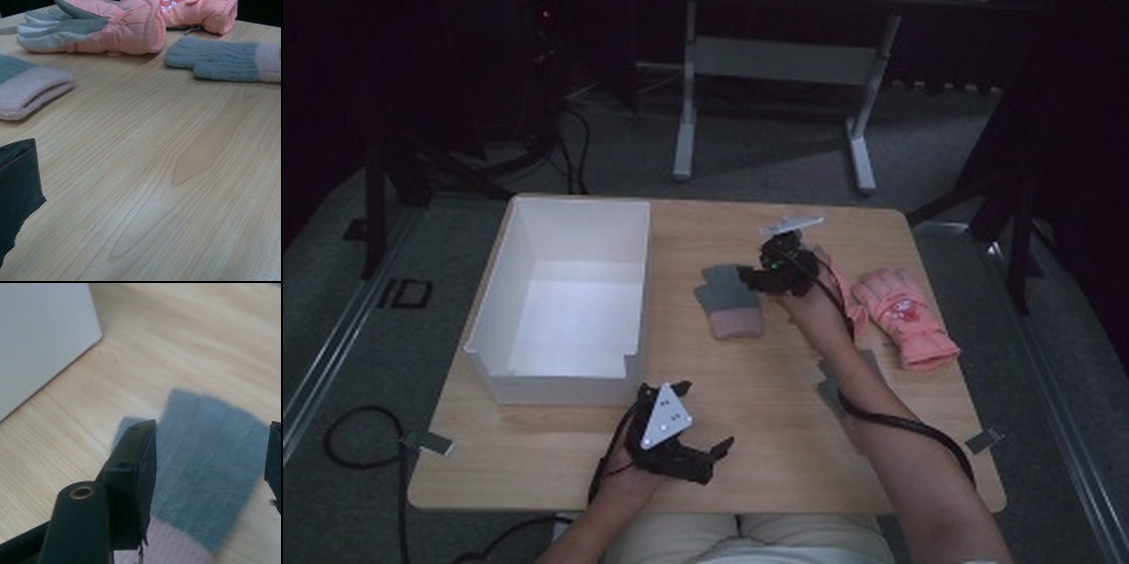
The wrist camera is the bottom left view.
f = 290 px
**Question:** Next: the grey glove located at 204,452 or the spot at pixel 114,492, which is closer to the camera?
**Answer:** Of the two, the grey glove located at 204,452 and the spot at pixel 114,492, the one nearest the camera is the spot at pixel 114,492.

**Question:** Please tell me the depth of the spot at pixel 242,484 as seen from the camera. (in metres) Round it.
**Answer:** The camera is separated from the spot at pixel 242,484 by 0.18 metres.

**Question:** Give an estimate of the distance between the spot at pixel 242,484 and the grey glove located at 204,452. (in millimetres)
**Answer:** Straight-line distance, the spot at pixel 242,484 to the grey glove located at 204,452: 34 millimetres.

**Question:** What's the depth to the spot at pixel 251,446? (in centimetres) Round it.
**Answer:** In camera coordinates, the spot at pixel 251,446 has a depth of 20 centimetres.

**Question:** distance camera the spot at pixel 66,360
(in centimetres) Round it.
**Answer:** The estimated depth of the spot at pixel 66,360 from the camera is 26 centimetres.

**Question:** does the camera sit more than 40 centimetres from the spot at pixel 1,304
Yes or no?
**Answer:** No.

